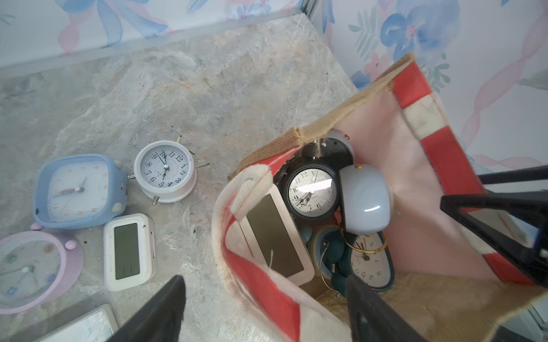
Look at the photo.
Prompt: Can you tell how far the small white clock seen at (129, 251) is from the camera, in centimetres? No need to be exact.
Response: Its depth is about 26 centimetres.

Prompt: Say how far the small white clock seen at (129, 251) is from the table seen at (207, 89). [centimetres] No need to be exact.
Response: Just about 30 centimetres.

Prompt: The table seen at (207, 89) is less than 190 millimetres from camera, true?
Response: nope

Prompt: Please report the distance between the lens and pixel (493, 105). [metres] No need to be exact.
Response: I'd say 0.38 metres.

